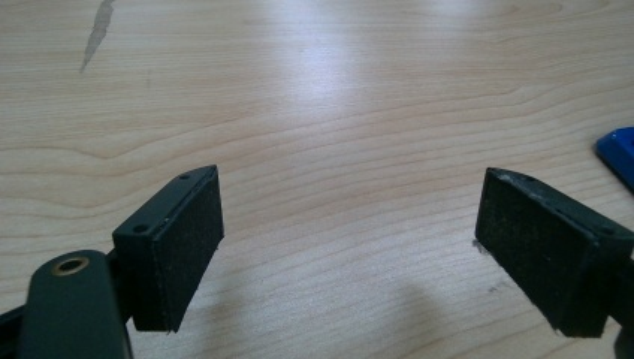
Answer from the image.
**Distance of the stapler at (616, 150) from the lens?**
approximately 15 centimetres

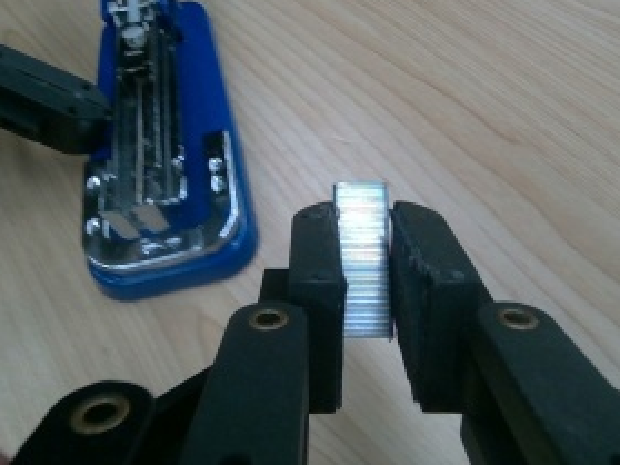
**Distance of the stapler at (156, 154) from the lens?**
approximately 16 centimetres

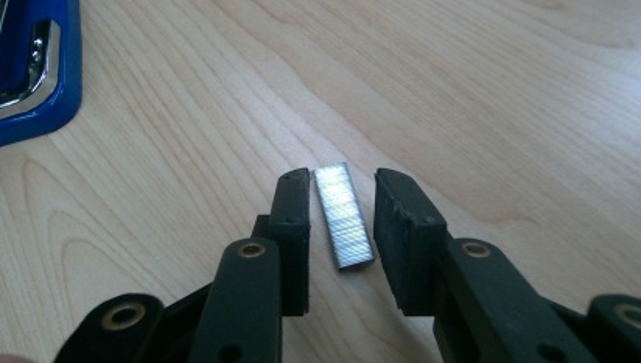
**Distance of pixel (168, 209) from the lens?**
approximately 13 centimetres

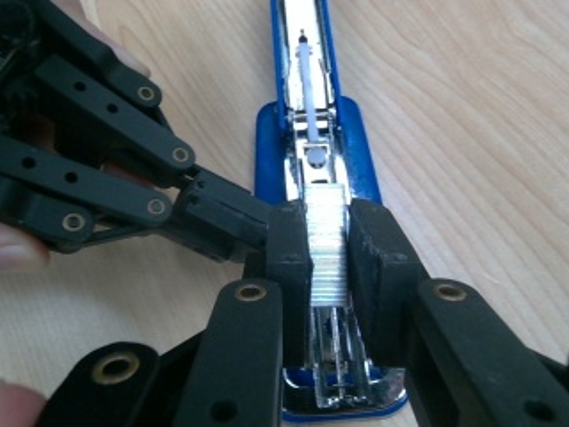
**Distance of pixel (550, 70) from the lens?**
approximately 19 centimetres

